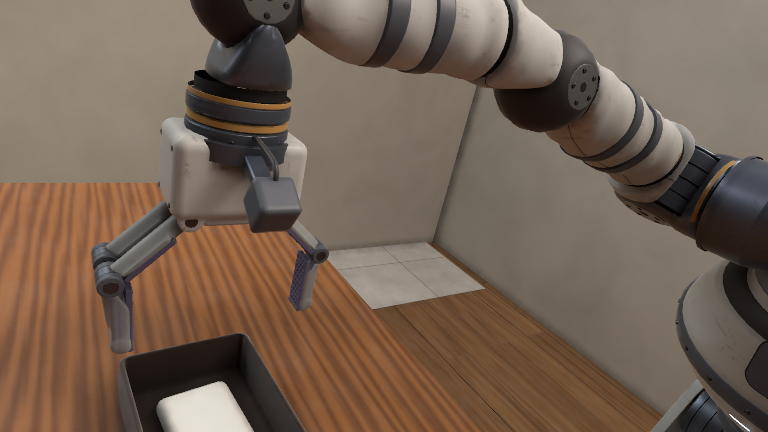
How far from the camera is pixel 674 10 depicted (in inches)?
65.12

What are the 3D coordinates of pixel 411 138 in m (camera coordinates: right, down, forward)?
(0.137, -0.385, 2.330)

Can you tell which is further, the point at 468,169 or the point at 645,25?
the point at 468,169

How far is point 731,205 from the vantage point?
19.64 inches

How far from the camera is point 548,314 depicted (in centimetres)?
213.3

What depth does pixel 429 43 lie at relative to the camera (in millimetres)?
314

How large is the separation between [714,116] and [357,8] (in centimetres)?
172.1

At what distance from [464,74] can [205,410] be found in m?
0.344

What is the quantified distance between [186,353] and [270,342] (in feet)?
0.353

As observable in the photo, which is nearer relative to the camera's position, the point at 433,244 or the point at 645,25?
the point at 645,25

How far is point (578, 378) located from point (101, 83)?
2021 mm

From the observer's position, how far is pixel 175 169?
27.2 centimetres

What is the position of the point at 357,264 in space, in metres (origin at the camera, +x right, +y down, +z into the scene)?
(-0.130, 0.237, 2.292)

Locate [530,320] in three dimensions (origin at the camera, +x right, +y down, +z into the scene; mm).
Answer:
(677, 483, 2168)

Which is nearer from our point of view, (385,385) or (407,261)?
(385,385)

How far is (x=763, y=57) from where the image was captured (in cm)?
145.3

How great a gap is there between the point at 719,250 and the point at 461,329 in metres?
1.516

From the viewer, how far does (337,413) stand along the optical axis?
44.6 cm

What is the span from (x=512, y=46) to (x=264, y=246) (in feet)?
1.602

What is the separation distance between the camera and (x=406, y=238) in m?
2.617

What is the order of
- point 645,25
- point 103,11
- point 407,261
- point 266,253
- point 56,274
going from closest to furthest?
1. point 56,274
2. point 266,253
3. point 103,11
4. point 645,25
5. point 407,261

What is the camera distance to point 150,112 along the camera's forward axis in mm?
1648

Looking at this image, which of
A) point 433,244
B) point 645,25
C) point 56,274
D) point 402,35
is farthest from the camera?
point 433,244
